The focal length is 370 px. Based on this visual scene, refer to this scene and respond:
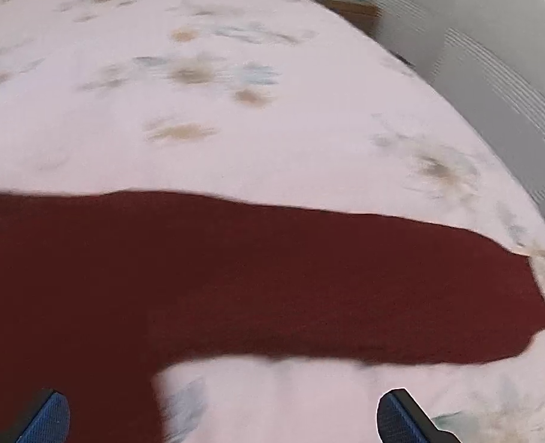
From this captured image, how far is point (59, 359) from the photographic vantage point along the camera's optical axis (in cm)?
22.5

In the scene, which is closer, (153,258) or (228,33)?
(153,258)

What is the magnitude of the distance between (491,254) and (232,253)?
306mm

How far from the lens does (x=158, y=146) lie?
1.318 ft

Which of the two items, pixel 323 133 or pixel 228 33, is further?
pixel 228 33

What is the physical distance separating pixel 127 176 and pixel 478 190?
452 mm

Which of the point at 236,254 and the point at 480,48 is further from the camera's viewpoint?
the point at 480,48

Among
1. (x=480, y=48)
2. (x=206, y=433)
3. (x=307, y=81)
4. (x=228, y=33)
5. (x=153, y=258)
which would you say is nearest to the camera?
(x=206, y=433)

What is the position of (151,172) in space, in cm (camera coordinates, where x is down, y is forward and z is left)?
(-5.4, 37.1, 12.5)

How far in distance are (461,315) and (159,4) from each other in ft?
3.049

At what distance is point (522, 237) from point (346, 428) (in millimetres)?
376

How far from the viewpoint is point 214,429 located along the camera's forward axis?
0.731ft

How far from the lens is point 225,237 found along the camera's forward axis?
0.321 m

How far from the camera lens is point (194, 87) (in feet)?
1.653

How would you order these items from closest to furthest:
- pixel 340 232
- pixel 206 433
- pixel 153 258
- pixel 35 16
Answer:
pixel 206 433 → pixel 153 258 → pixel 340 232 → pixel 35 16

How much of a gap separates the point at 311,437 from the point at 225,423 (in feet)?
0.208

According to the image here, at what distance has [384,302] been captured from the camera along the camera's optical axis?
31.0 cm

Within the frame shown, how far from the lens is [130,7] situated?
0.782 m

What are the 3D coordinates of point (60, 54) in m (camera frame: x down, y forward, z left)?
(-0.340, 0.575, 0.386)

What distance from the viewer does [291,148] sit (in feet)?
1.416

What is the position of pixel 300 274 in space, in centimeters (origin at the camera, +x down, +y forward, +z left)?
(4.4, 31.0, -2.4)

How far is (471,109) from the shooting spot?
1.208 m

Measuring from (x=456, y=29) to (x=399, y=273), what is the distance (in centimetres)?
132.8
